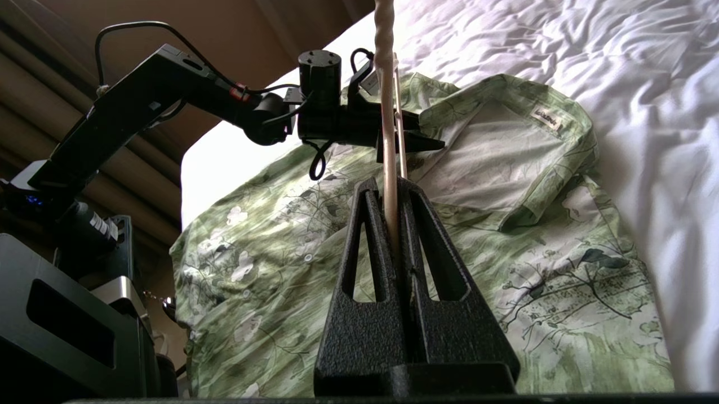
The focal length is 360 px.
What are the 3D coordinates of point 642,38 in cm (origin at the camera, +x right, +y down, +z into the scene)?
(36.5, -21.2, 46.3)

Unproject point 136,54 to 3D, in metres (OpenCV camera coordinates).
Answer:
(-0.827, -0.548, 1.342)

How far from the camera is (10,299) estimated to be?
1.211 ft

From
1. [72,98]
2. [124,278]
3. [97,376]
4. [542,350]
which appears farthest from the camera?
[72,98]

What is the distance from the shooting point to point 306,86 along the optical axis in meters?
0.460

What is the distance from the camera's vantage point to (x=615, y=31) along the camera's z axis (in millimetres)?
494

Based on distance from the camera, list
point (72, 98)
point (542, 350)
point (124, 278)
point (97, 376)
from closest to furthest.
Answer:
point (542, 350)
point (97, 376)
point (124, 278)
point (72, 98)

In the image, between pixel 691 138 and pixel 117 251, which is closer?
pixel 691 138

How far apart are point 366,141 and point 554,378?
341 millimetres

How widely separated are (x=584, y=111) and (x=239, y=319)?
49.6cm

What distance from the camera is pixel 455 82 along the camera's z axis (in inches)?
23.10

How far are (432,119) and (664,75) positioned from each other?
0.278m

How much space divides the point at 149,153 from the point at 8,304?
1314mm

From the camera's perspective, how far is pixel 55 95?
49.44 inches

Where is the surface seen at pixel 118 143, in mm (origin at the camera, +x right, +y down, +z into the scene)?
(-354, -85, 531)

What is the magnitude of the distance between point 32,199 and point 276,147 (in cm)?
40.1

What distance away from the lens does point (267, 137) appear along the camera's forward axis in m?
0.510

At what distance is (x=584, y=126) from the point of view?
0.392 metres

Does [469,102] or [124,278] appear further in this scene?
[124,278]

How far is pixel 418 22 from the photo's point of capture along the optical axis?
76.1 centimetres

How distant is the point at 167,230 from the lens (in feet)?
5.427

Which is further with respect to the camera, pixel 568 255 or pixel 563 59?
pixel 563 59

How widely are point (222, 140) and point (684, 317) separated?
2.633ft
